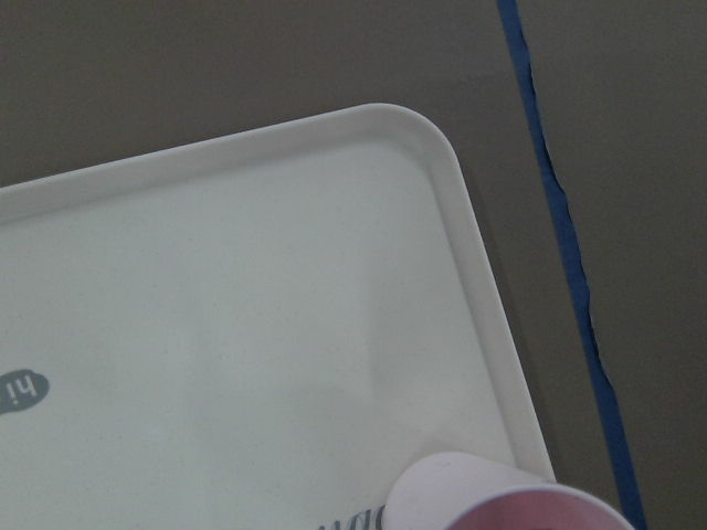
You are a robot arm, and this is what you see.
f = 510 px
What's the depth to the spot at pixel (517,352) (m)? around 0.234 m
Report the depth value at the spot at pixel (384,299). (Unit: m) around 0.228 m
How far away does the spot at pixel (444,442) sit from the point where this was shot (m)? around 0.224 m
